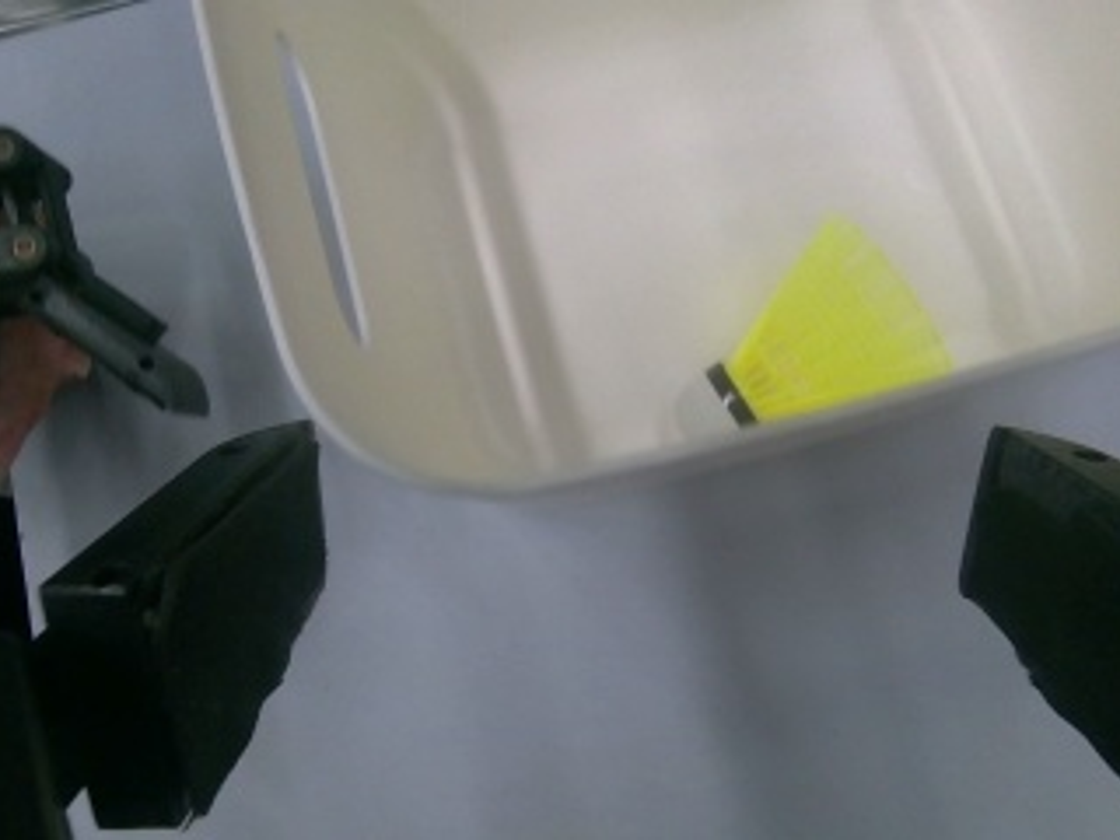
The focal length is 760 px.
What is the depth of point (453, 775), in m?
0.26
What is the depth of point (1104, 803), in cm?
24.8
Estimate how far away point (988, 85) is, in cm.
28.8
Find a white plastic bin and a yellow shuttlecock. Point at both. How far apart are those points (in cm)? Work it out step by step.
White plastic bin: at (544, 176), depth ≈ 29.0 cm
Yellow shuttlecock: at (841, 341), depth ≈ 26.9 cm
Offset in the image plane ≈ 12.4 cm
Depth offset = 29.0 − 26.9 = 2.1 cm
Straight-line distance = √(offset in the image plane² + depth offset²) = √(12.4² + 2.1²) = 12.6 cm
